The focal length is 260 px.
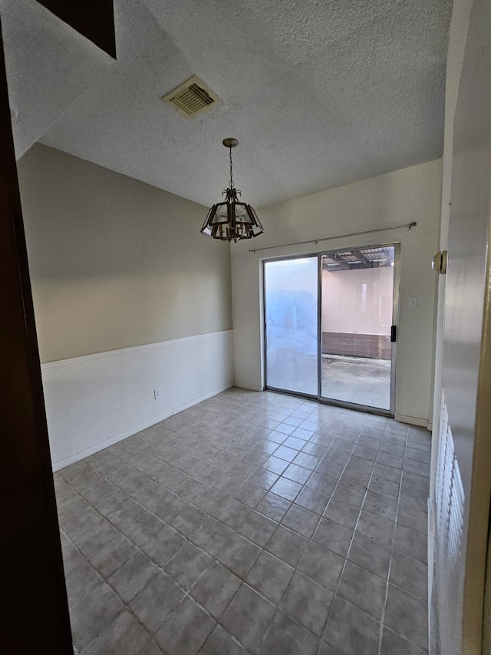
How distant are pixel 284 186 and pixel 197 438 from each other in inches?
119

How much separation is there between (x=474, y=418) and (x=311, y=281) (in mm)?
3377

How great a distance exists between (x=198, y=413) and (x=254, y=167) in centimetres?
292

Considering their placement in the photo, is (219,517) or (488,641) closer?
(488,641)

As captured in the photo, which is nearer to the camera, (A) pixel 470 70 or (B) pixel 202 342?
(A) pixel 470 70

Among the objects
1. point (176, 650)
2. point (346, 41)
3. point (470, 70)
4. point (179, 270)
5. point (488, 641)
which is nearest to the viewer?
point (488, 641)

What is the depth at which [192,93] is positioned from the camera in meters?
1.70

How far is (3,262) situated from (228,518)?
184 centimetres

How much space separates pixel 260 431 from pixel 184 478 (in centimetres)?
99

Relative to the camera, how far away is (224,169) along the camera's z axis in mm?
2678

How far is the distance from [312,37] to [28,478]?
228 cm

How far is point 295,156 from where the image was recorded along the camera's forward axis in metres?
2.45

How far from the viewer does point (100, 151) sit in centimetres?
229

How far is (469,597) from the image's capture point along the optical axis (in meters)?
0.33

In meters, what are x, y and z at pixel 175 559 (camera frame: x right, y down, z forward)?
(-0.39, 1.30, 1.45)

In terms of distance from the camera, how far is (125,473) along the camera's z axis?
2197mm

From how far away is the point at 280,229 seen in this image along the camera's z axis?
3.60m

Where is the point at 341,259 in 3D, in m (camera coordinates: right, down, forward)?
(1.25, -0.88, 3.36)

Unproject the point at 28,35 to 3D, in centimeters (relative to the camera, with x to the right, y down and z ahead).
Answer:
(-77, -103, 92)

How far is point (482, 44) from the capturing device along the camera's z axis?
0.38m

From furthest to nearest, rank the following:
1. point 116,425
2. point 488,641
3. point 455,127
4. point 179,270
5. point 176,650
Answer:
point 179,270 → point 116,425 → point 176,650 → point 455,127 → point 488,641

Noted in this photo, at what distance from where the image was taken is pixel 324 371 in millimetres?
4223
